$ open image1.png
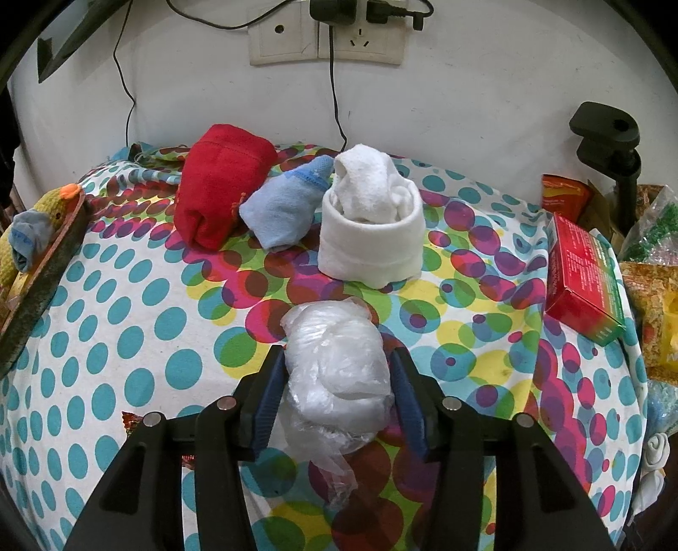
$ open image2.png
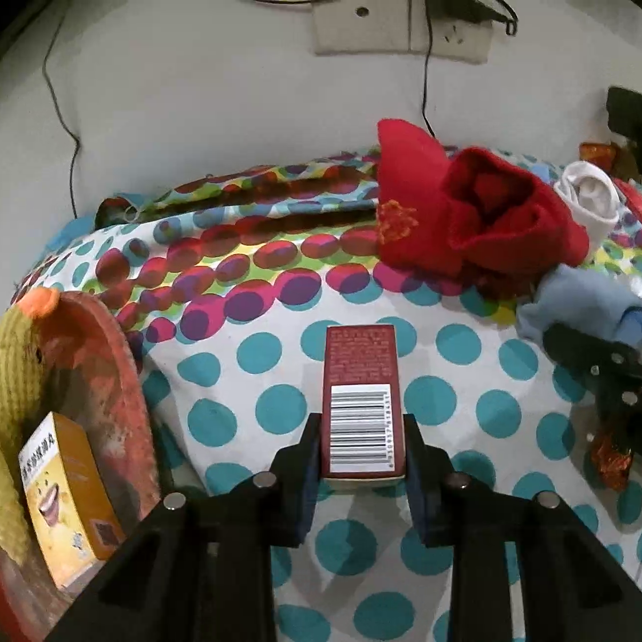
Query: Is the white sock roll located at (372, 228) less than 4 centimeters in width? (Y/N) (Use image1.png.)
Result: N
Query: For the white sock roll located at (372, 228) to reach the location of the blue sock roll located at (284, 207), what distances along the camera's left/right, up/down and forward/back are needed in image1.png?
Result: Left 4.7 centimeters / up 2.0 centimeters / forward 3.0 centimeters
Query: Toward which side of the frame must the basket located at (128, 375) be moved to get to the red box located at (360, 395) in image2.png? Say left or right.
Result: Right
